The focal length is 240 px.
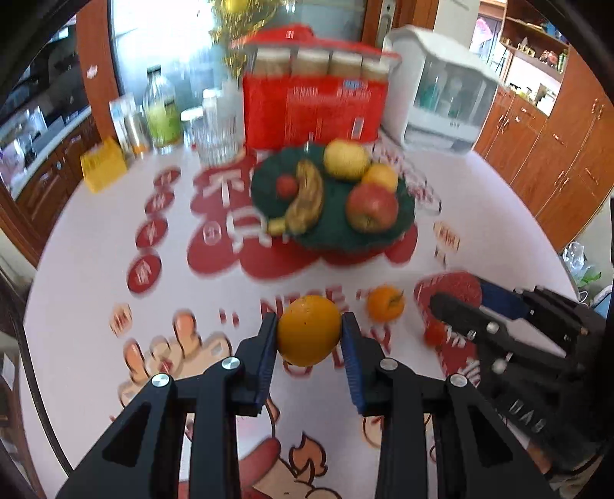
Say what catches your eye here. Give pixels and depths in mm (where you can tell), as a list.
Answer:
- tangerine (385, 304): 215 mm
- red box (315, 107): 348 mm
- small red fruit (433, 333): 214 mm
- glass (215, 139)
- pear (345, 159): 316 mm
- white appliance (441, 88): 339 mm

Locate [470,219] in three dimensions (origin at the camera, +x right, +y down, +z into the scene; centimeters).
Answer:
(30.5, -7.5, 35.4)

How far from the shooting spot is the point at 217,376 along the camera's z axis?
65 mm

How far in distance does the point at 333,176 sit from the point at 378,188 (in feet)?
0.379

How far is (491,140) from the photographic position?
1329 mm

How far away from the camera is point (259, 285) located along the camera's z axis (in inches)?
10.00

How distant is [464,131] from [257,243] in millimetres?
527

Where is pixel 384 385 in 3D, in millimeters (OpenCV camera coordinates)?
(26, 41, 66)

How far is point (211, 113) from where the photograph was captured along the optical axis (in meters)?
0.396

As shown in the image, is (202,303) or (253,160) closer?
(202,303)

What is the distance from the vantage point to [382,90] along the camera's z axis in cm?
34.9

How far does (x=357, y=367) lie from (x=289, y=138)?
412 mm

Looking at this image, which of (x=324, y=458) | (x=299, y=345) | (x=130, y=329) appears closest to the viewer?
(x=299, y=345)

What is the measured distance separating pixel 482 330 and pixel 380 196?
20.0 centimetres

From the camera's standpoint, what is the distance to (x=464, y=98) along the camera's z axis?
34.9cm

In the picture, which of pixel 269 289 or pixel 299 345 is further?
pixel 269 289

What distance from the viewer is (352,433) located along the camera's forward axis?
0.173 m

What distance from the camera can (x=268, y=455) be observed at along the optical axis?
0.157m
